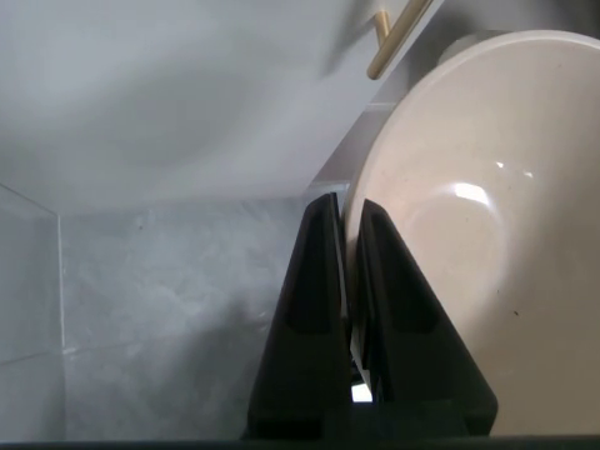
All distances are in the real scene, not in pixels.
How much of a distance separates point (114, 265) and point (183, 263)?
4.60 inches

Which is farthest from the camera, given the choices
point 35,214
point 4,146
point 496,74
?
point 35,214

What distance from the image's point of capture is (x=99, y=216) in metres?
0.743

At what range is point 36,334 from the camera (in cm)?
62.5

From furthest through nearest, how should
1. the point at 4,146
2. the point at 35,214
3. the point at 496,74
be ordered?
the point at 35,214, the point at 4,146, the point at 496,74

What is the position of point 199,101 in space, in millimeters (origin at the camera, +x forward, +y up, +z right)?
(363, 108, -88)

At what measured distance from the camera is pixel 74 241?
0.724 m

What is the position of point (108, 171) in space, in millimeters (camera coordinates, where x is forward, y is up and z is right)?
(488, 62, -225)

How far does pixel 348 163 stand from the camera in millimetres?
732

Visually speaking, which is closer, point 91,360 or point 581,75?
point 581,75

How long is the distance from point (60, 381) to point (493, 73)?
2.551ft

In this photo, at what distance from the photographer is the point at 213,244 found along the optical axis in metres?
0.774

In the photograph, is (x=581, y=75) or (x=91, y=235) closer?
(x=581, y=75)

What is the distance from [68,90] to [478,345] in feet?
1.081

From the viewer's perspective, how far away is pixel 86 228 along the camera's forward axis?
0.733m

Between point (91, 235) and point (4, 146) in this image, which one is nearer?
point (4, 146)

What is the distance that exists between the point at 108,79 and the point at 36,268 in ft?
1.525

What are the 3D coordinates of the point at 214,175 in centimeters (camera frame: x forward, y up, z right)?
(55.6, 6.6, -11.5)

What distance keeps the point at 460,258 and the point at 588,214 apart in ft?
0.186

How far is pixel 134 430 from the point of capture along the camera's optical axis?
0.715 m

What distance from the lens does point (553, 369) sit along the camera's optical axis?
161 mm

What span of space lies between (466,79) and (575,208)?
83 millimetres

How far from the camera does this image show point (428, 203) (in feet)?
0.550
